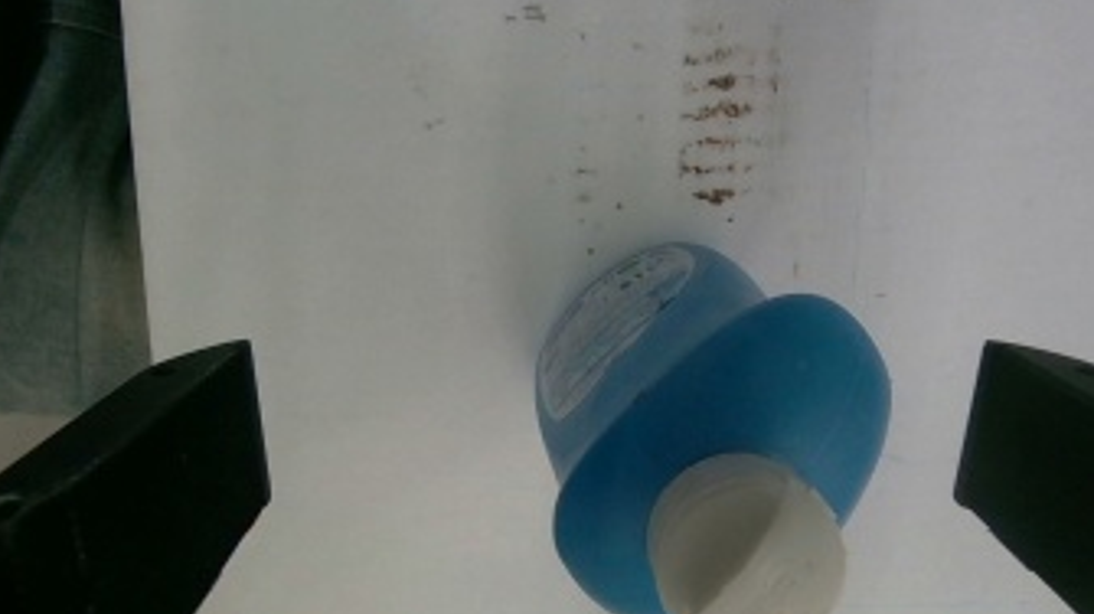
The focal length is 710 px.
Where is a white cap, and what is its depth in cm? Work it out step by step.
Pixel: (746, 540)
Edge pixels: (664, 601), (833, 516)
Size in the image = √((833 − 664)² + (601 − 516)²) = 189 px
Physical size ≈ 3.1 cm
Depth = focal length × physical size ÷ size in the image = 710 × 3.1 ÷ 189 = 11.6 cm
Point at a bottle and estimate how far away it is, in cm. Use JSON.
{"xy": [716, 390], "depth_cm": 14.0}
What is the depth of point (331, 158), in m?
0.28
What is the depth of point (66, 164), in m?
0.37
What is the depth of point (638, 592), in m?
0.14
